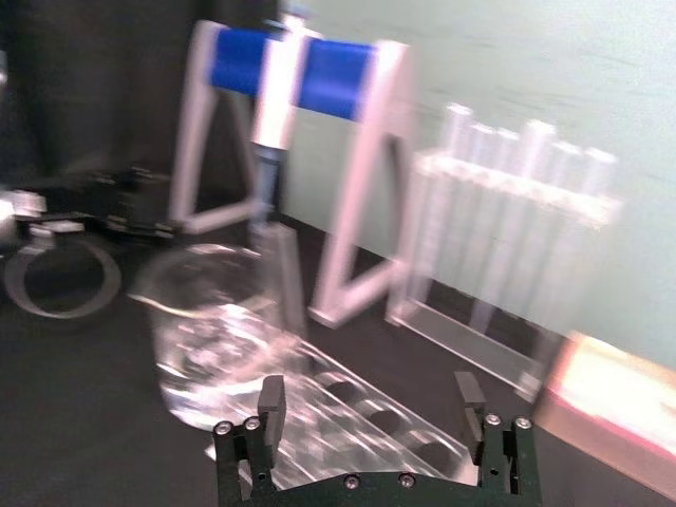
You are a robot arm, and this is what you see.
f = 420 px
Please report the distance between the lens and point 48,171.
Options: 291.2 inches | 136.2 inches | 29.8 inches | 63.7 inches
29.8 inches
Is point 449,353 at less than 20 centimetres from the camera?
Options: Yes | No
No
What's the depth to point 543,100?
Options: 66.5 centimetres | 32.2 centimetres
66.5 centimetres
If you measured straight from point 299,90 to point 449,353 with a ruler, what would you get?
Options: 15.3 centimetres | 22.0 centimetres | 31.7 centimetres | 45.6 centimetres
31.7 centimetres
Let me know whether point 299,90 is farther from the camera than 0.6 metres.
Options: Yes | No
No
